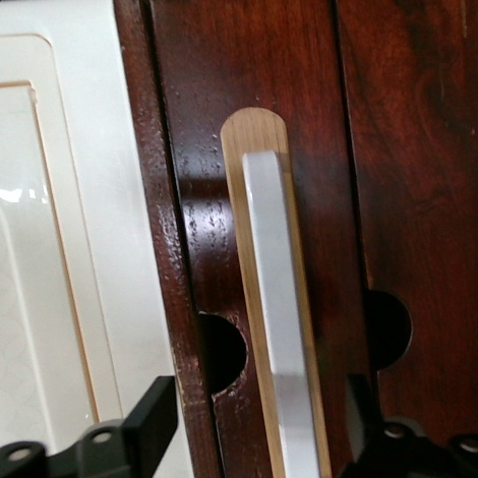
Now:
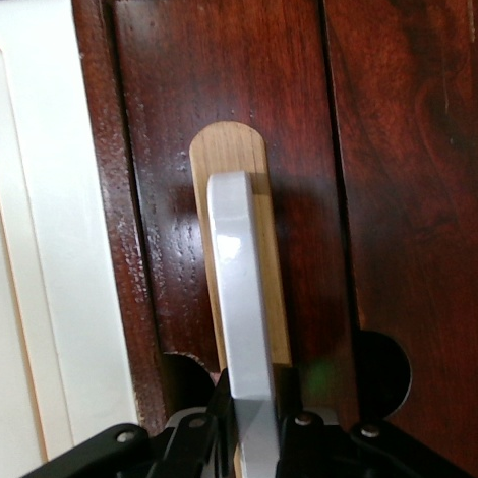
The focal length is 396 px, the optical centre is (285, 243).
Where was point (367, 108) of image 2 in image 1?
[374, 96]
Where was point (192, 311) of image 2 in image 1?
[224, 276]
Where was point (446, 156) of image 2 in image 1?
[442, 137]
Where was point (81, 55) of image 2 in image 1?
[122, 48]
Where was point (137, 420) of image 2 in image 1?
[174, 372]
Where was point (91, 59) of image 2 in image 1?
[131, 51]
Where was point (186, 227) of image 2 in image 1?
[217, 202]
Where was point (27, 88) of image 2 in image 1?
[74, 79]
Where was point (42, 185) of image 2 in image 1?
[87, 165]
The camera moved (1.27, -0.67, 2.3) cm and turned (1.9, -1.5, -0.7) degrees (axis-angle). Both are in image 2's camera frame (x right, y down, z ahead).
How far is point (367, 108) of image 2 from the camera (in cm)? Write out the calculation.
Match in image 1: (374, 96)
Lens distortion: small
Without the rotation = (374, 96) rotated by (-1.9, 1.5, 0.7) degrees = (386, 111)
Disparity in x = 386 - 367 = 19 px
Pixels from centre = 386 - 285 = 101 px
Depth = (focal length * move right - pixels from centre * move ahead) / disparity = (396 * 1.27 - 101 * 2.3) / 19 = (502.92 - 232.3) / 19 = 270.62 / 19 = 14.2 cm
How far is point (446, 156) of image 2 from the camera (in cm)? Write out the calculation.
Match in image 1: (442, 137)
Lens distortion: small
Without the rotation = (442, 137) rotated by (-1.9, 1.5, 0.7) degrees = (454, 152)
Disparity in x = 454 - 446 = 8 px, too small to triangulate
Depth: about 15.2 cm
